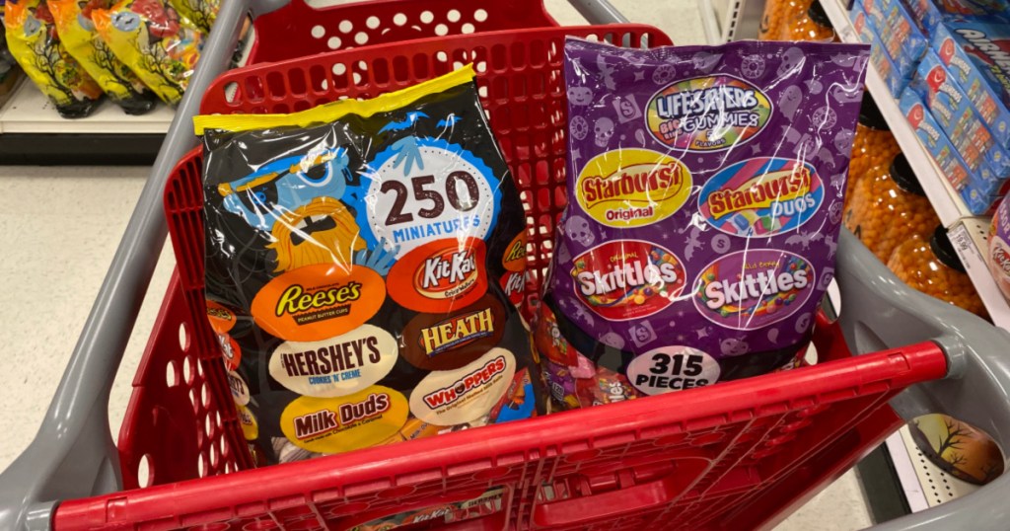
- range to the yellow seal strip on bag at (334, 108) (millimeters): 1157
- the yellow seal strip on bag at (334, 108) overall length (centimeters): 29.5
